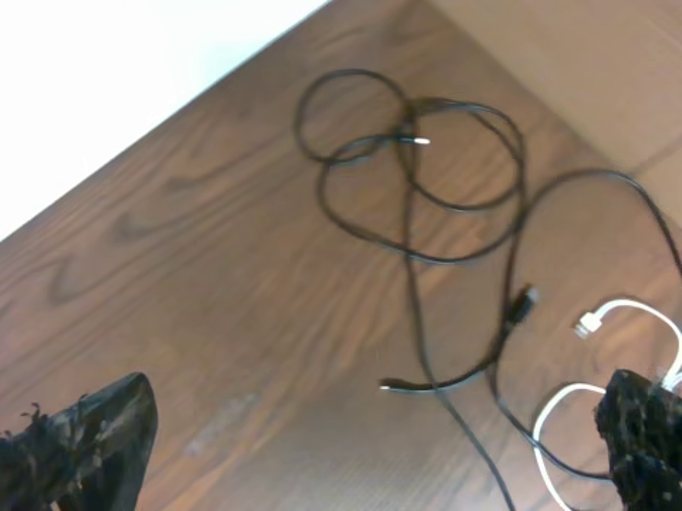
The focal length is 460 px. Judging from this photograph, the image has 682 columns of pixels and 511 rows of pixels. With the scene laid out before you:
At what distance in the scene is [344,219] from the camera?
0.512 meters

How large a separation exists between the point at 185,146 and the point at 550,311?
1.471ft

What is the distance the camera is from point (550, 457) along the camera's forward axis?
17.13 inches

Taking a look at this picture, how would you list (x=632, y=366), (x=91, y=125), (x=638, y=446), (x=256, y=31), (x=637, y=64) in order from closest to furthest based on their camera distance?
(x=638, y=446)
(x=637, y=64)
(x=632, y=366)
(x=91, y=125)
(x=256, y=31)

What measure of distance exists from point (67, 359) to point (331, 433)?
0.932ft

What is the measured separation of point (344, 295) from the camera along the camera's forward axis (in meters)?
0.491

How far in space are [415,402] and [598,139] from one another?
14.03 inches

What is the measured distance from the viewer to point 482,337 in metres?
0.470

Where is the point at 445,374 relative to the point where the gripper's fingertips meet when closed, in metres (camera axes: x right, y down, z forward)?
(0.101, 0.086, 0.368)

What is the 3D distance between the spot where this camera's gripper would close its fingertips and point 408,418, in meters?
0.387

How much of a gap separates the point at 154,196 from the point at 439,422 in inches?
15.53

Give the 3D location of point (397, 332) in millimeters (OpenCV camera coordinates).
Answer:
(59, 80, 477)

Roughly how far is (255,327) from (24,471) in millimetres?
429

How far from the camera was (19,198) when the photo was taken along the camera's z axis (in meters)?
0.497

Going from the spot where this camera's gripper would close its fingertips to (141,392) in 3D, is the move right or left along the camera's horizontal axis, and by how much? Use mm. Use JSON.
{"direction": "left", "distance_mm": 46}

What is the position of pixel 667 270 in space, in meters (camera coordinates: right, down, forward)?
(0.354, 0.016, 0.475)

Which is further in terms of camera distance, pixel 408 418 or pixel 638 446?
pixel 408 418

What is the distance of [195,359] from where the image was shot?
485 millimetres

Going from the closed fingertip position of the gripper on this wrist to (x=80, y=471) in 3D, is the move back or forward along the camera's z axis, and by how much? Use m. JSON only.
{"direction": "back", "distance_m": 0.019}

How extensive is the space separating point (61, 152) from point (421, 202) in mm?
381

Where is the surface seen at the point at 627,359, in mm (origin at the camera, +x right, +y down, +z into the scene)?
(295, 108, 454)

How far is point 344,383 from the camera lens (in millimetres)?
468

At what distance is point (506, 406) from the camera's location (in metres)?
0.451

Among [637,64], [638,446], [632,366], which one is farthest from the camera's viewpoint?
[632,366]

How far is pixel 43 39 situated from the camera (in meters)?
0.394

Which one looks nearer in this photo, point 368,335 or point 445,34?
point 368,335

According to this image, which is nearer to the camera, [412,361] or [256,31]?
[412,361]
